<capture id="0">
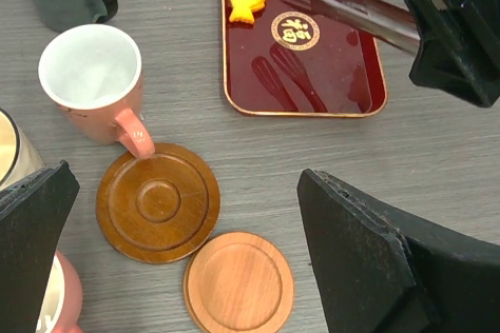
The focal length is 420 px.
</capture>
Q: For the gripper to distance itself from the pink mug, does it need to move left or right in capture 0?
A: right
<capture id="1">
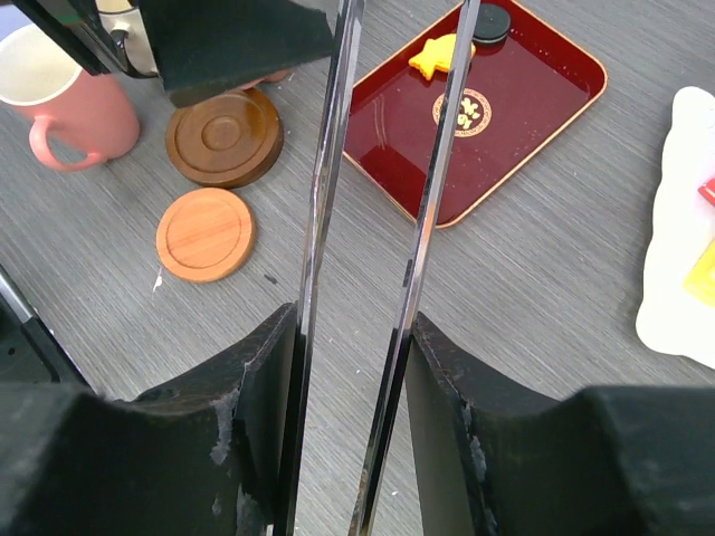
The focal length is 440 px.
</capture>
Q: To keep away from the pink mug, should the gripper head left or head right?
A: right
